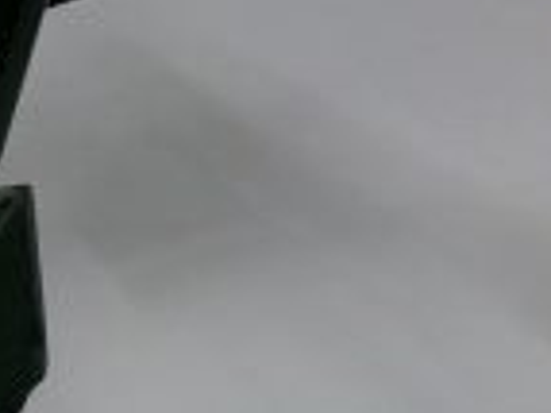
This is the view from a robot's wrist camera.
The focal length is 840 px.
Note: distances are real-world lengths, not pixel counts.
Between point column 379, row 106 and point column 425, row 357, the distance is 0.160 meters.
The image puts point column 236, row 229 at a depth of 0.339 meters.
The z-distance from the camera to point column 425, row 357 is 0.268 meters.
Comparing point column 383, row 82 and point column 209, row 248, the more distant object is point column 383, row 82.
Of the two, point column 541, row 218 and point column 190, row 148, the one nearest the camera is point column 541, row 218.
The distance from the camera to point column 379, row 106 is 0.396 meters.
